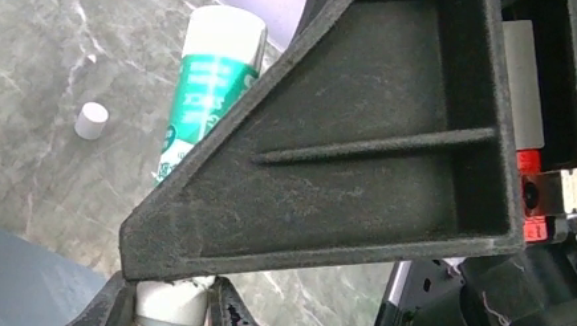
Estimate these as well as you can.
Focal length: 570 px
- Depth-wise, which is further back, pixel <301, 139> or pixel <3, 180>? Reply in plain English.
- That would be pixel <3, 180>.
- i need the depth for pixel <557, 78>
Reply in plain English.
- Depth: 12.8 cm.
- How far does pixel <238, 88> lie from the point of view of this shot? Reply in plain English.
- It's roughly 13.1 cm from the lens.
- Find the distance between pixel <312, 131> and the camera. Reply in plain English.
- Around 12.6 cm.
